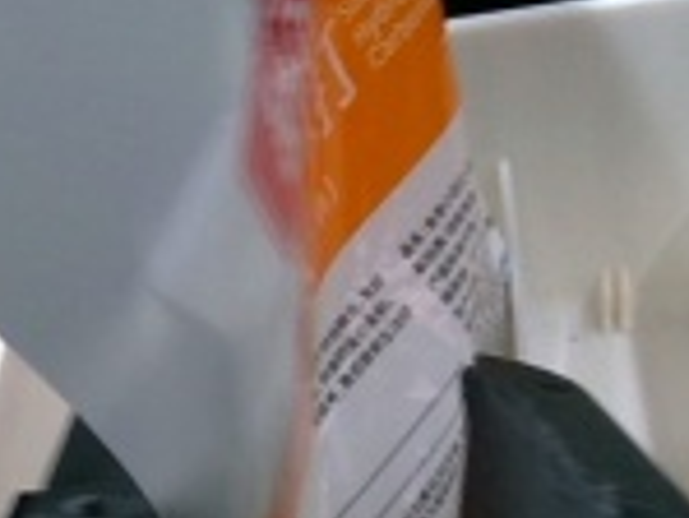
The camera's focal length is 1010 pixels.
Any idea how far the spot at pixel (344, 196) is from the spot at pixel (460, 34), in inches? 2.6
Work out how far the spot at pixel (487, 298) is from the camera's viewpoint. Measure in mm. 185
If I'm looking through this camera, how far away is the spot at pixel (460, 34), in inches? 8.3
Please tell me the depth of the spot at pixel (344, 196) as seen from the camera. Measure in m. 0.160
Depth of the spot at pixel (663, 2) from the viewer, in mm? 206
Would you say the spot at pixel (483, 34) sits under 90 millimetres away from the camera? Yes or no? No
